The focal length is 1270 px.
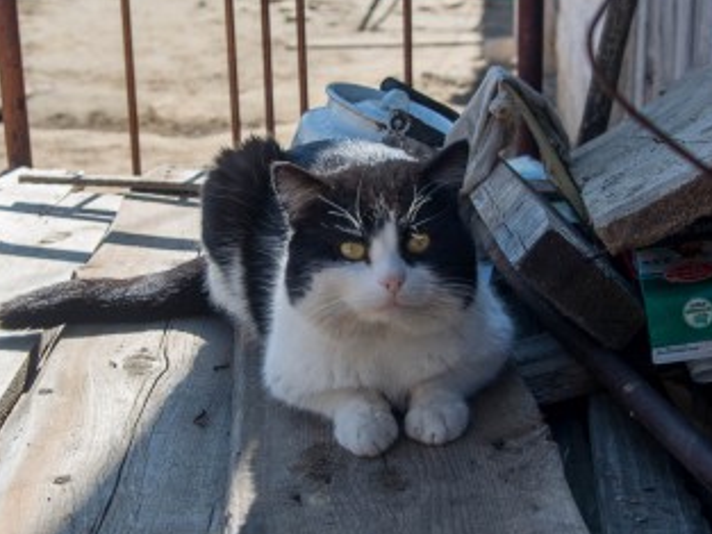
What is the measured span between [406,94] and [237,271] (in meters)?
0.94

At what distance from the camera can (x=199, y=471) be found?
2.30 metres

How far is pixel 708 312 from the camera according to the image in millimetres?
2202

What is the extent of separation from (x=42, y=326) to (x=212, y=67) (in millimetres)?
5276

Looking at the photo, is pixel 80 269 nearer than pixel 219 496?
No

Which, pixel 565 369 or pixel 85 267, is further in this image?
pixel 85 267

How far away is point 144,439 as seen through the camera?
2403 mm

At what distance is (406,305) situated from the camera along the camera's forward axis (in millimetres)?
2225

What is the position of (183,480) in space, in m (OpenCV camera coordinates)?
(-0.31, 0.38, 2.27)

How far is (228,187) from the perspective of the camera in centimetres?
288

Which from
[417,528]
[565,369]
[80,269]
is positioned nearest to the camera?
[417,528]

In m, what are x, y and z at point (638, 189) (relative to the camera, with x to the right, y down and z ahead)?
(0.49, -0.14, 2.24)

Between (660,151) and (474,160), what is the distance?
0.58 m

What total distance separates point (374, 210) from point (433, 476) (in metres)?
0.48

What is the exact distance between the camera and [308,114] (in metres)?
3.54

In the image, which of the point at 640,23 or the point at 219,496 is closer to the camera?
the point at 219,496

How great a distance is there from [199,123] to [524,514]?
16.5ft

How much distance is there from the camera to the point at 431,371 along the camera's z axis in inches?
91.5

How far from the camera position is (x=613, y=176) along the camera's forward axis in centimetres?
247

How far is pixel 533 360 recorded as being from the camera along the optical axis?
2.53 metres

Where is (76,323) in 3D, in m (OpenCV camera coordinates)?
(-0.65, 0.13, 2.93)

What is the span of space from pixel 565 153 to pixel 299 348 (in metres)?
0.83

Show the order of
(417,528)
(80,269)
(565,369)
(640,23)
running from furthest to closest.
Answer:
(640,23)
(80,269)
(565,369)
(417,528)
